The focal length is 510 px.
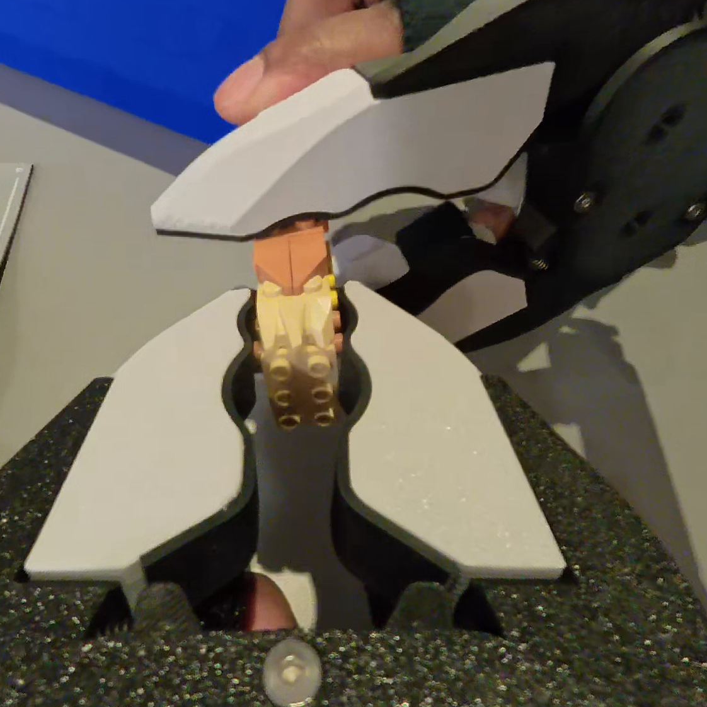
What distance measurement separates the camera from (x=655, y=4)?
0.356 ft

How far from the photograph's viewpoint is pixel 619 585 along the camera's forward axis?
0.067 metres

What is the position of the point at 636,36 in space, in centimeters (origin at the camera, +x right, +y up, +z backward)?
(5.9, 6.8, -11.2)

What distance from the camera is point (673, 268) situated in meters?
0.287

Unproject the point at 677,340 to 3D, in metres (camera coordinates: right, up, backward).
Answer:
(0.150, 0.008, -0.259)

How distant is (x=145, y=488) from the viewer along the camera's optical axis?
0.234 ft

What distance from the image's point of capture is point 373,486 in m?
0.075

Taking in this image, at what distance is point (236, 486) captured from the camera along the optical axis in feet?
0.241

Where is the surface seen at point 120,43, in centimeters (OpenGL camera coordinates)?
(-12.0, 15.9, -23.9)

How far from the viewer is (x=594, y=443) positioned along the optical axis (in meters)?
0.221

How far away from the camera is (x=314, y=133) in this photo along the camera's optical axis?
4.01 inches

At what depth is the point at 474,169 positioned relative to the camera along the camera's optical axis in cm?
12.3
